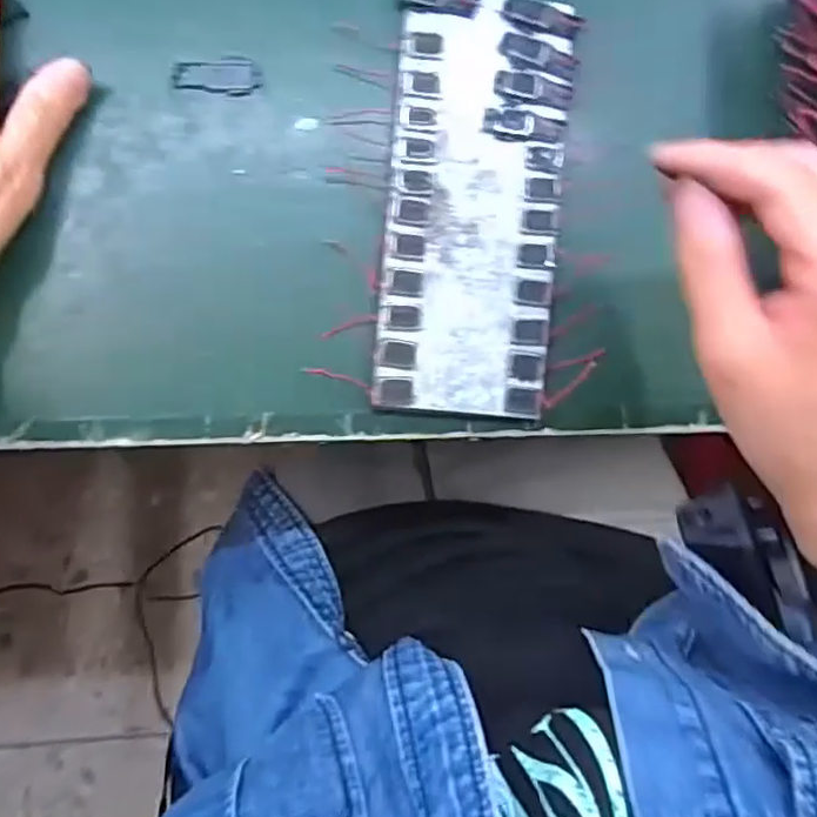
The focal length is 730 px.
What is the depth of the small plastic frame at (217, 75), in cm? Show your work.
Endpoints: (170, 77), (262, 77)
True size: about 4.3 cm
Apparent size = 262 - 170 = 92 px
Depth = focal length * true size / apparent size = 730 * 4.3 / 92 = 34.1 cm
